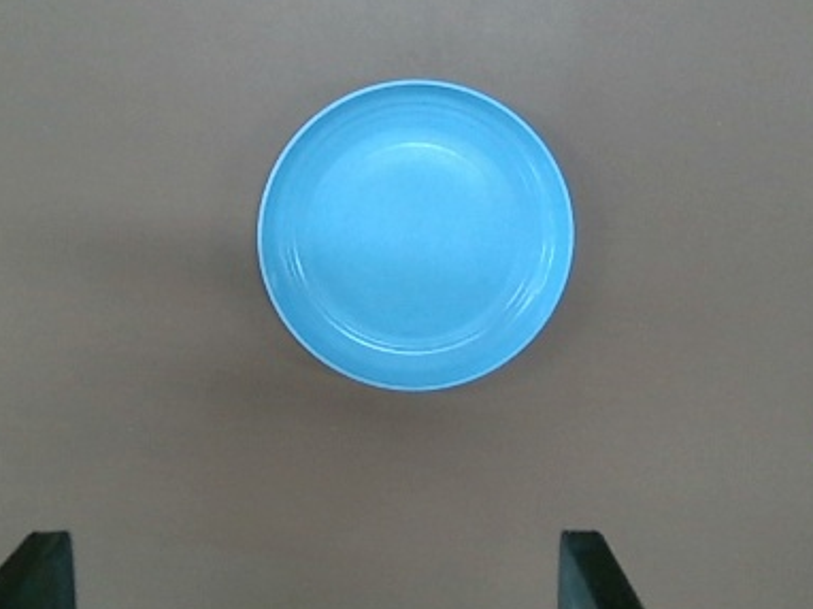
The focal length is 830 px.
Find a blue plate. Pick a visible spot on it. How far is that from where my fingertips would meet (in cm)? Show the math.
Where the fingertips would meet: pixel (318, 549), depth ≈ 16.4 cm
Blue plate: pixel (413, 207), depth ≈ 52.9 cm
Forward = object depth − fingertip depth = 52.9 − 16.4 = 36.5 cm
Right of the fingertips ≈ 3.8 cm
Down from the fingertips ≈ -8.1 cm
Total distance = √(forward² + right² + down²) = √(36.5² + 3.8² + (-8.1)²) = 37.6 cm
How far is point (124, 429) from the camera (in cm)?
56.2
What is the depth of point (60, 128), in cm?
52.5
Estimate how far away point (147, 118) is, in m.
0.52
